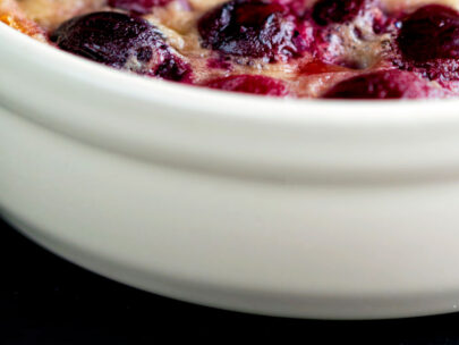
1. In this image, is the dark red cherry at 120,43 over 20 cm away from the camera? Answer in JSON.
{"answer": true}
2. closest to cam between the spot at 456,2 and the spot at 297,159? Answer in JSON.
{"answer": "spot at 297,159"}
3. Estimate depth: the spot at 181,212. Measure in centimetres. Answer in JSON.
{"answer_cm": 27.9}
4. Calculate the distance from the spot at 181,212 to the dark red cherry at 120,43. Measure in centimetres. Answer in JSON.
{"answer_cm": 3.1}
5. Please determine how far apart the spot at 297,159 and the spot at 282,154 are. Measure in centimetres. Answer in JSON.
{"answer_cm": 0.2}
6. Give me the range from the camera to the spot at 282,154. Measure in centimetres. Answer in JSON.
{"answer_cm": 27.0}
